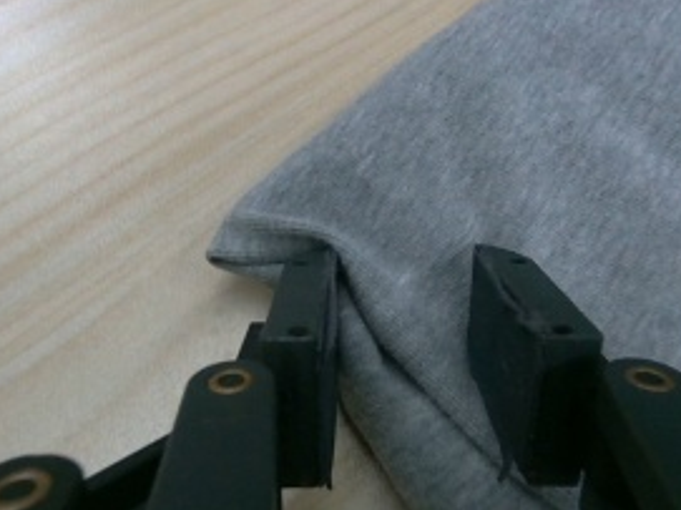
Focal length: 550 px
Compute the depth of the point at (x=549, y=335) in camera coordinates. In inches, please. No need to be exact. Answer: 3 inches.
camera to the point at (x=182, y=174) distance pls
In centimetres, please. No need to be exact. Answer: 13 centimetres.
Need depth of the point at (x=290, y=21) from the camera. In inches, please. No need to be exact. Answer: 6 inches.
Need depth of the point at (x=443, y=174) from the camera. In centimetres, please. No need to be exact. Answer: 11 centimetres.
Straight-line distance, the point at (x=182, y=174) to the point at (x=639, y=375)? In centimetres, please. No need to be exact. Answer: 11 centimetres.
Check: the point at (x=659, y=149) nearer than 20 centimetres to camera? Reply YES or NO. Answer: YES.
